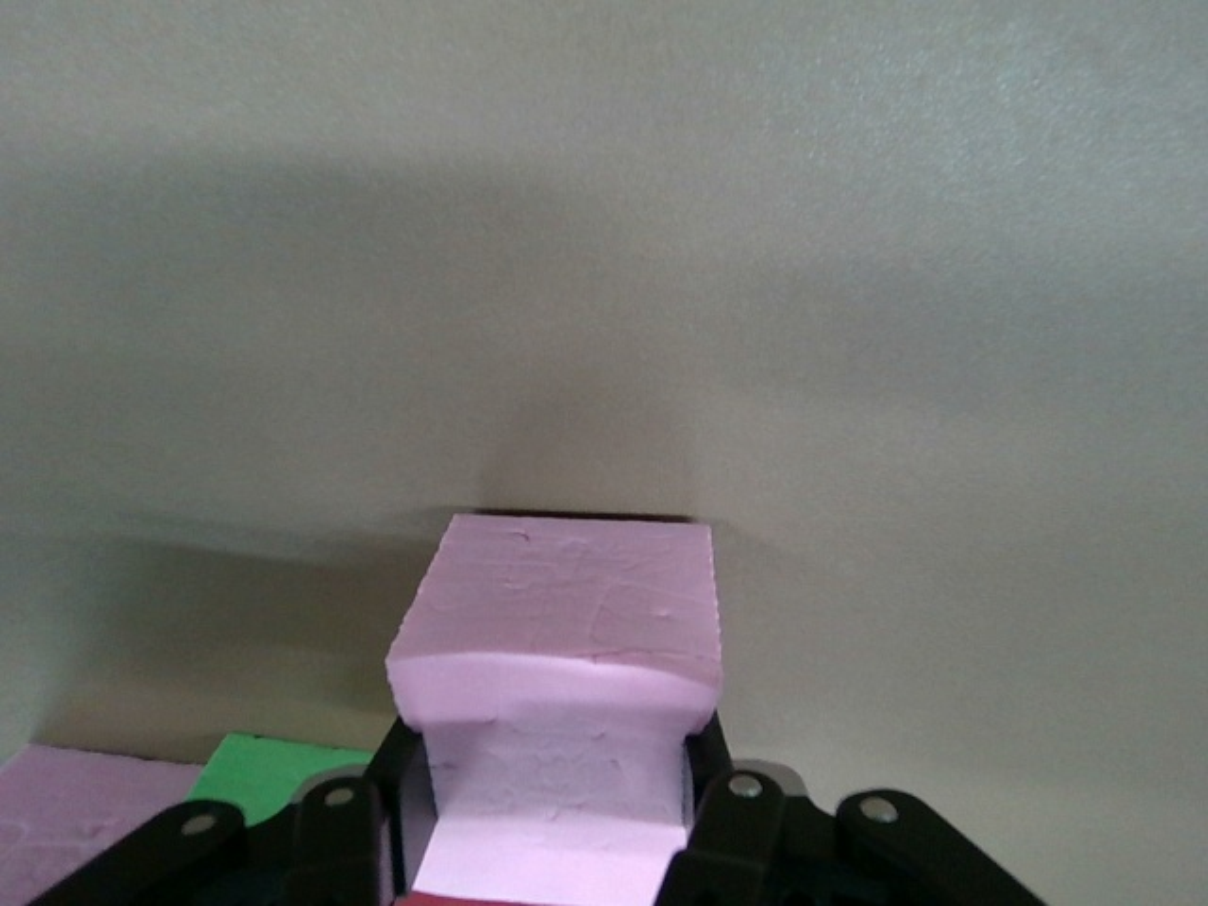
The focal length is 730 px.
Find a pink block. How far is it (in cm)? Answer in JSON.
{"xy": [555, 659], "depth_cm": 12.6}
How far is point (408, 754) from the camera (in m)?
0.129
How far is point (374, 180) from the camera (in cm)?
15.9
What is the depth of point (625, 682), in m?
0.127
